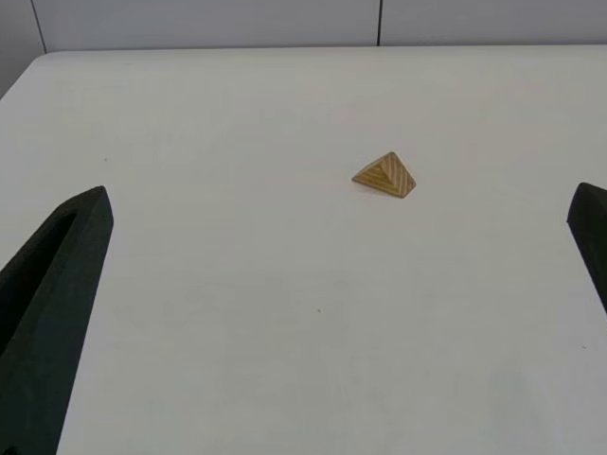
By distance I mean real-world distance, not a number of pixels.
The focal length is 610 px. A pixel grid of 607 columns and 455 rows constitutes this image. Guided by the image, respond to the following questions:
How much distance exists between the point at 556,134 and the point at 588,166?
0.180 feet

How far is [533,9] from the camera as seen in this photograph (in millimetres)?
696

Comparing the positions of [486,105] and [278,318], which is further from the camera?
[486,105]

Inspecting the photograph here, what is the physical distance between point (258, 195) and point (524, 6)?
1.378 feet

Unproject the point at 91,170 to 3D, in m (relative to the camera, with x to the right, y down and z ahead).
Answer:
(-0.179, -0.048, 0.516)

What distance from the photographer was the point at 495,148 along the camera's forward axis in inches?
21.33

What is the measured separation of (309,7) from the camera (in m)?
0.69

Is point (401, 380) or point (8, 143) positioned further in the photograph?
point (8, 143)

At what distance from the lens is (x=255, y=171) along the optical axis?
1.689 ft

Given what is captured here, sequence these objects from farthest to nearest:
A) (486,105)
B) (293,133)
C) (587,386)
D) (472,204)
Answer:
(486,105) → (293,133) → (472,204) → (587,386)

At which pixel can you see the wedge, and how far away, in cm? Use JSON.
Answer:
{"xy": [385, 174], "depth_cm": 48.7}

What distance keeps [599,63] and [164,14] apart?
49.2 centimetres

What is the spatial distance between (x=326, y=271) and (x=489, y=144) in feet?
0.73

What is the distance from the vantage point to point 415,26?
0.71 m

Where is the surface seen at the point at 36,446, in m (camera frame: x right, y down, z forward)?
(-0.036, 0.030, 0.081)

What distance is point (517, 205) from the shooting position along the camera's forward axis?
474 millimetres

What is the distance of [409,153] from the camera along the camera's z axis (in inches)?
21.04

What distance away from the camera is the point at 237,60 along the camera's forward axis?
689 mm
